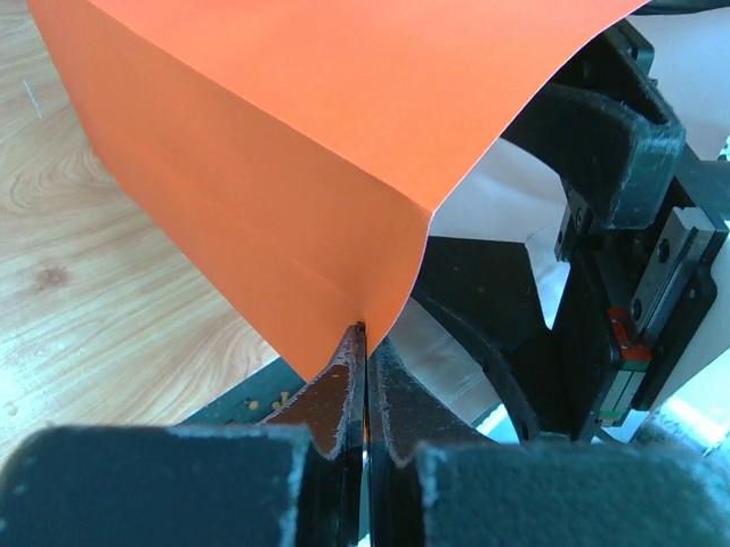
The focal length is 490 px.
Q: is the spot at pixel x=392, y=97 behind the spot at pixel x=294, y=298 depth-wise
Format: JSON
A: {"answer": false}
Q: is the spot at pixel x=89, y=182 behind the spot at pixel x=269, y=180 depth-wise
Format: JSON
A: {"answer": true}
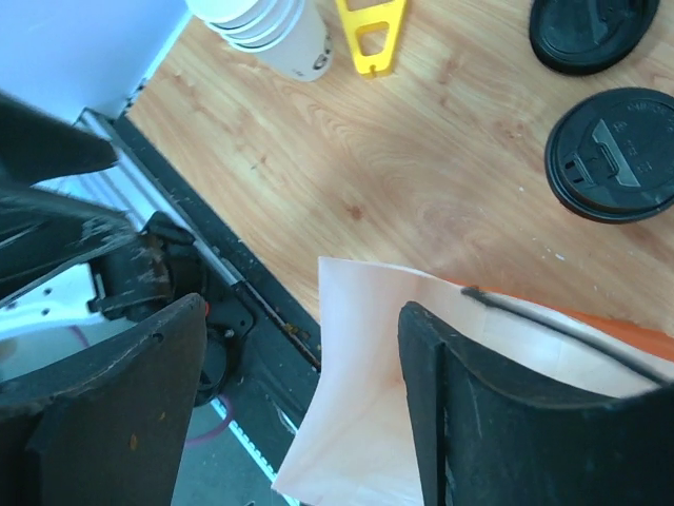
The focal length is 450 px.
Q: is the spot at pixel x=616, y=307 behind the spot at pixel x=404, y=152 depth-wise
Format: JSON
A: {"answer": false}
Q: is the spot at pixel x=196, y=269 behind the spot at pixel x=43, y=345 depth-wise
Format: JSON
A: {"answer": false}
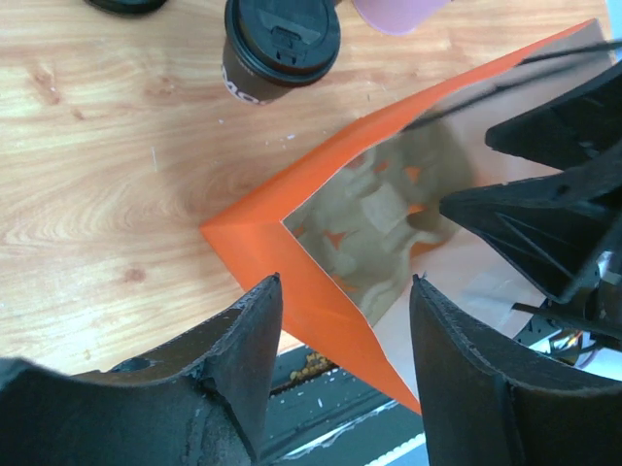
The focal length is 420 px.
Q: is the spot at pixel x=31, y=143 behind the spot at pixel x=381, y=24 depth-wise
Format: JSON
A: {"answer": false}
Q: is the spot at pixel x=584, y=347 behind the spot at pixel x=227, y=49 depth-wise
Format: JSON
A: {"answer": true}
